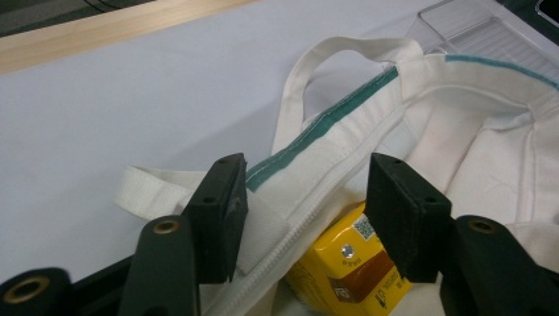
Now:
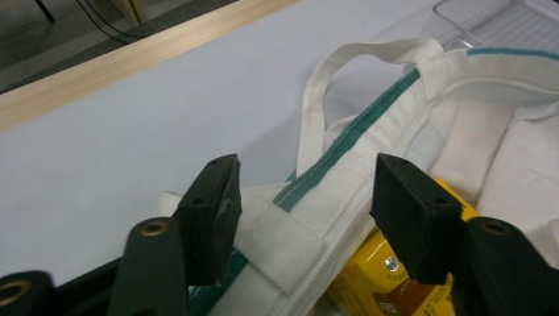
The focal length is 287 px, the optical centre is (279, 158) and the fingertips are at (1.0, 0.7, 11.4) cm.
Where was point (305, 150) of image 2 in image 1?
[281, 139]
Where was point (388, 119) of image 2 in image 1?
[362, 112]
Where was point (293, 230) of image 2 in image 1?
[257, 210]
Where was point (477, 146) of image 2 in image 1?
[446, 150]
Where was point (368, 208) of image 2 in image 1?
[335, 194]
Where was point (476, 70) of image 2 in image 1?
[452, 76]
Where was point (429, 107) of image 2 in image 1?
[404, 107]
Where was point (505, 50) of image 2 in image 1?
[480, 60]
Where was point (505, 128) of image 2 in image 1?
[473, 135]
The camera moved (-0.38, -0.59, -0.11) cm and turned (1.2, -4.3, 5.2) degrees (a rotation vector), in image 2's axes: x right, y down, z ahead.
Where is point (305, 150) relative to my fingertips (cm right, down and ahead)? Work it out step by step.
Match in image 1: (281, 139)
Lens distortion: small
Corrected for the turn = (281, 139) rotated by (-1.2, 4.3, -5.2) degrees = (301, 144)
Disparity in y = 144 - 150 = -6 px, too small to triangulate
Depth ≈ 26.9 cm
Right of the camera = (x - centre x) · depth / focal length = (305 - 279) · 26.9 / 287 = 2.4 cm
Down from the camera = (y - centre y) · depth / focal length = (150 - 158) · 26.9 / 287 = -0.7 cm
From the fingertips = (right, down, depth) - fingertips = (2.4, -0.7, 26.9) - (1.0, 0.7, 11.4) = (1.4, -1.4, 15.5) cm
Would closing now pinch that exact spot? no
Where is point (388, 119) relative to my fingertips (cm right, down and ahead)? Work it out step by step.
Match in image 1: (362, 112)
Lens distortion: small
Corrected for the turn = (362, 112) rotated by (-1.2, 4.3, -5.2) degrees = (381, 109)
Disparity in y = 109 - 119 = -10 px
Pixels from centre = 109 - 158 = -49 px
Depth = (focal length · move down - pixels from centre · move ahead) / disparity = (287 · (-0.59) - (-49) · (-0.11)) / (-10) = (-169.33 - 5.39) / (-10) = -174.72 / (-10) = 17.5 cm
Right of the camera = (x - centre x) · depth / focal length = (388 - 279) · 17.5 / 287 = 6.6 cm
Down from the camera = (y - centre y) · depth / focal length = (119 - 158) · 17.5 / 287 = -2.4 cm
From the fingertips = (right, down, depth) - fingertips = (6.6, -2.4, 17.5) - (1.0, 0.7, 11.4) = (5.6, -3.1, 6.1) cm
Would closing now pinch that exact spot? no
